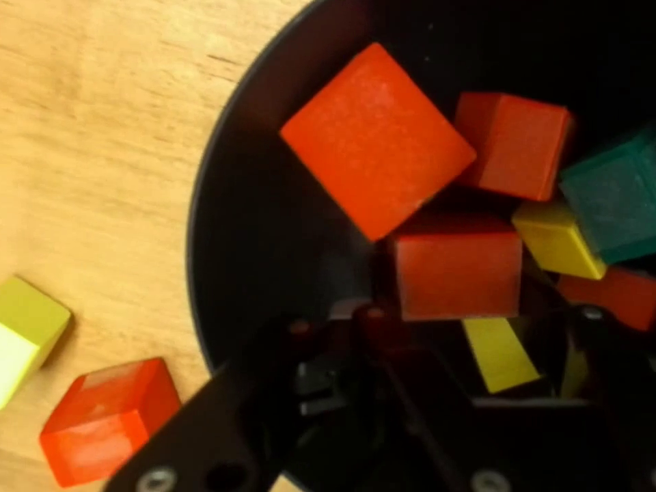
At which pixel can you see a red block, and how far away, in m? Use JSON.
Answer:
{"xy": [460, 276], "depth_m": 0.149}

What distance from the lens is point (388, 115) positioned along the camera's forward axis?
145 millimetres

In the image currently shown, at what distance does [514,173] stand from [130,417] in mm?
160

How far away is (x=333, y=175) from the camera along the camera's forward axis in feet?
0.49

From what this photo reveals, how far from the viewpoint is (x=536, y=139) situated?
14.8 centimetres

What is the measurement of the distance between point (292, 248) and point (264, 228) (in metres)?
0.02

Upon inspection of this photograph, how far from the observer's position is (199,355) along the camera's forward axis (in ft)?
0.71

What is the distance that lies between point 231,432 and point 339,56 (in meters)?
0.11

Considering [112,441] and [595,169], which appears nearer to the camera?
[595,169]

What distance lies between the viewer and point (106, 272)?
21.2cm

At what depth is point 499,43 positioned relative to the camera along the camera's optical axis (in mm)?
157

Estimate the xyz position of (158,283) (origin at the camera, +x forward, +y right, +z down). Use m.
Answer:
(0.211, -0.069, 0.015)

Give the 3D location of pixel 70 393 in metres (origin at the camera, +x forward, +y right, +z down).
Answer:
(0.212, -0.103, 0.060)

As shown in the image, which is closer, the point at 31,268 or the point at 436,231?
the point at 436,231

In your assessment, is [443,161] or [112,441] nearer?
[443,161]

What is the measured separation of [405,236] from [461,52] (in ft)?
0.21

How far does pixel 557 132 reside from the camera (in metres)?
0.15

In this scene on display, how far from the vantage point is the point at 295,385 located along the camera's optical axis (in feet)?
0.36
